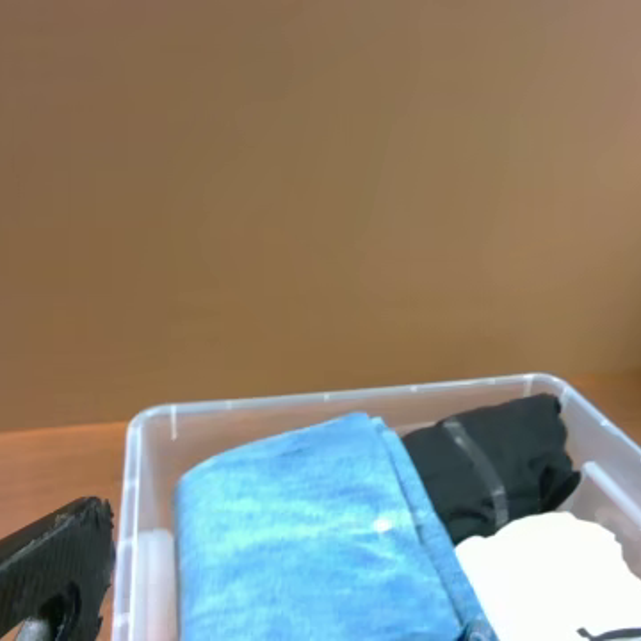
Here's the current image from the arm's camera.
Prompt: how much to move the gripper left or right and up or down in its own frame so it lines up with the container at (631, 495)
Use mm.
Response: 187 mm to the right; 256 mm down.

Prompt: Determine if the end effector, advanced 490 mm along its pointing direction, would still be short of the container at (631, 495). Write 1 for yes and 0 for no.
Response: 0

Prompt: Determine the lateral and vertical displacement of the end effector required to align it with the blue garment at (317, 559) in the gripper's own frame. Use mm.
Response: 48 mm to the left; 213 mm down.

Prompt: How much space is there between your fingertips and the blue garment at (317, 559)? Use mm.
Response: Approx. 283 mm.

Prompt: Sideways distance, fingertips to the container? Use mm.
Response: 187 mm to the right.

